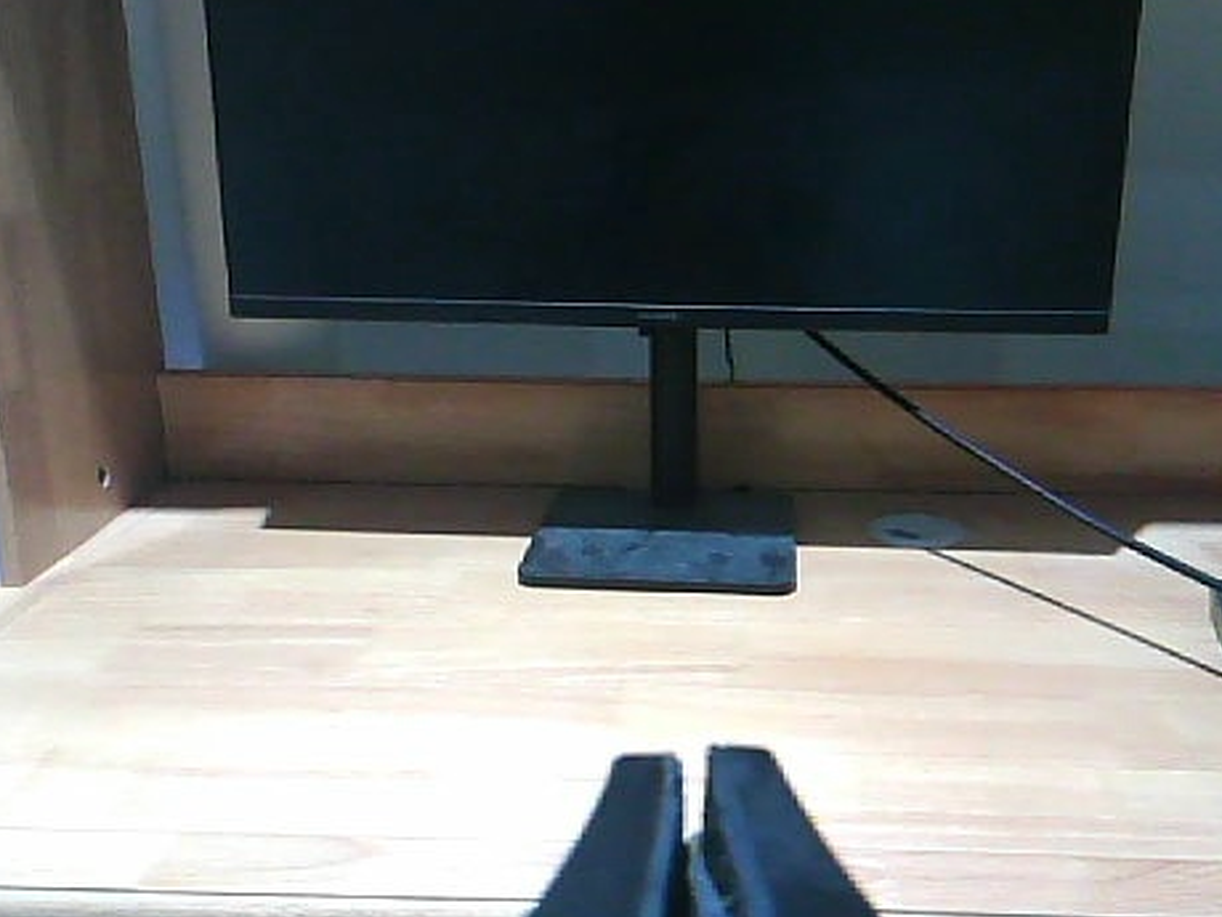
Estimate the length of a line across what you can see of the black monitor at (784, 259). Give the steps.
Real span: about 53.0 cm
Opposite edges: (227, 259), (1114, 259)
Apparent span = 1114 - 227 = 887 px
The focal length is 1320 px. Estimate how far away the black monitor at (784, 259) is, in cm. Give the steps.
Distance = focal length * real span / apparent span = 1320 * 53.0 / 887 = 78.9 cm
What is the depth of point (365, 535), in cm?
89.0
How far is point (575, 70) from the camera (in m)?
0.762
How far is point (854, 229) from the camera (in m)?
0.781
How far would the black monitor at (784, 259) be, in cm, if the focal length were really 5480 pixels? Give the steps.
Distance = focal length * real span / apparent span = 5480 * 53.0 / 887 = 327.4 cm
